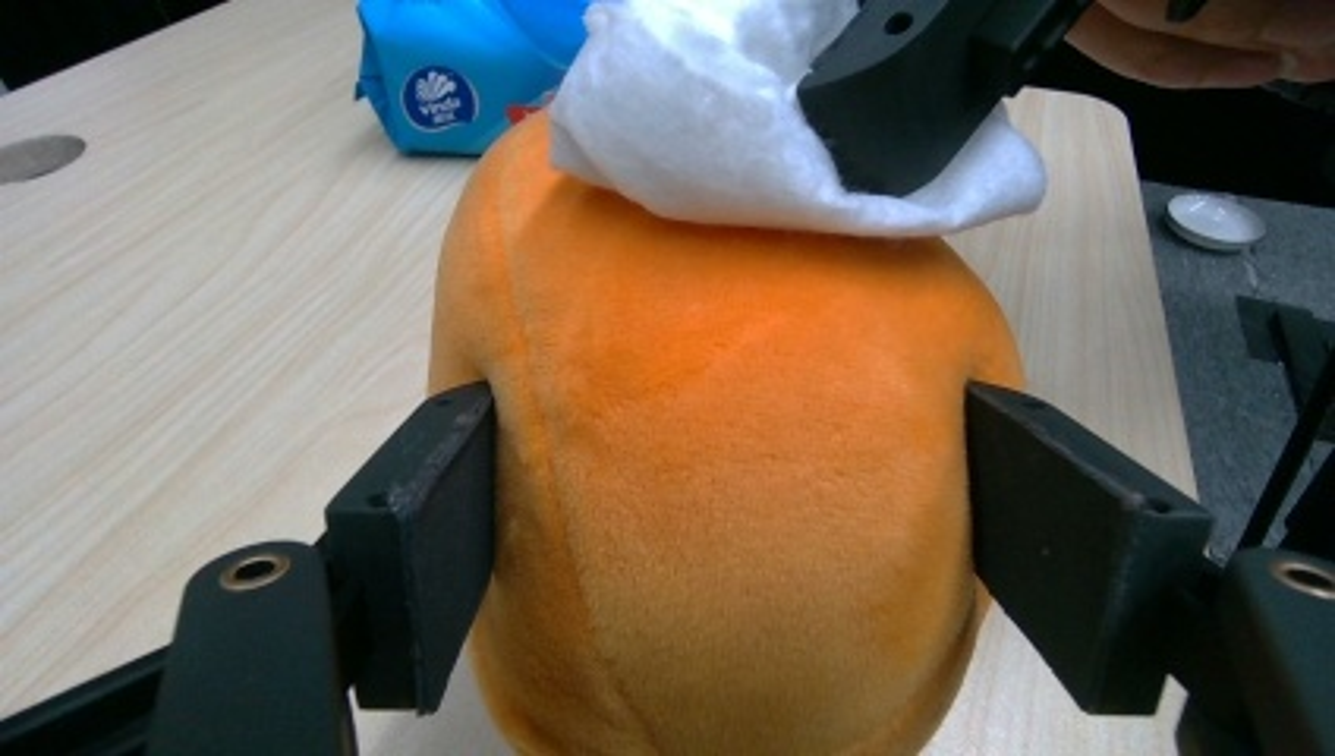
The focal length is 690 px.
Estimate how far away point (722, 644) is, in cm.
6.9
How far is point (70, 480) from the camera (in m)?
0.21
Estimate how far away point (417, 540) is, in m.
0.06
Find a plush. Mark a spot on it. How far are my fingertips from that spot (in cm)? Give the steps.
Where the fingertips would meet: pixel (725, 423), depth ~ 11.4 cm
Plush: pixel (735, 606), depth ~ 6.8 cm
Forward = object depth - fingertip depth = 6.8 - 11.4 = -4.6 cm
Right of the fingertips ~ -0.3 cm
Down from the fingertips ~ 1.5 cm
Distance = sqrt(forward**2 + right**2 + down**2) = sqrt((-4.6)**2 + (-0.3)**2 + 1.5**2) = 4.8 cm
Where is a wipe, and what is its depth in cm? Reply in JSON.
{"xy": [684, 133], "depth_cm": 7.6}
